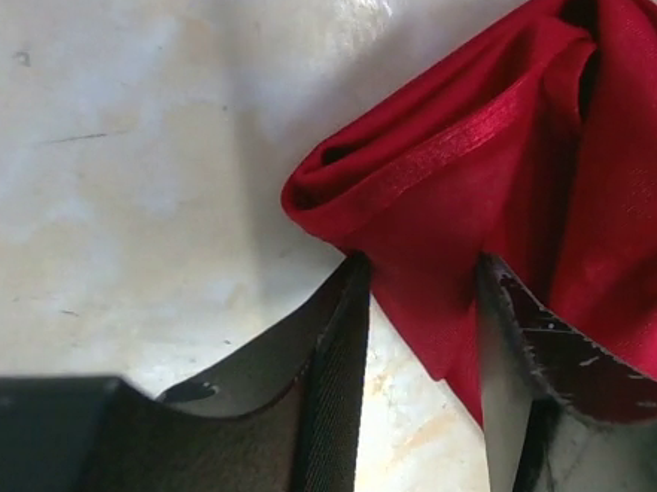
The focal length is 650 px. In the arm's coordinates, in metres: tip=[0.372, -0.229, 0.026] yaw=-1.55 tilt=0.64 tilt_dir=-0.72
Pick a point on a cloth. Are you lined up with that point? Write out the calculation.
Cloth: at (572, 152)
Going straight down, the gripper lands at: (423, 270)
Offset right in the image ≈ 0.037 m
Offset up in the image ≈ 0.024 m
Image right, in the arm's axes = (cos(yaw), sin(yaw)) = (cos(-1.55), sin(-1.55)) = (0.021, -1.000)
Image up, in the arm's axes = (-sin(yaw), cos(yaw)) = (1.000, 0.021)
Move = offset right × image right + offset up × image up = 0.037 × (0.021, -1.000) + 0.024 × (1.000, 0.021) = (0.025, -0.036) m
New position = tip + move = (0.372, -0.229) + (0.025, -0.036) = (0.397, -0.265) m
Distance to move = √(0.025² + (-0.036)²) = 0.044 m
Lined up (within 0.02 m)? 0.044 ≥ 0.02, so no
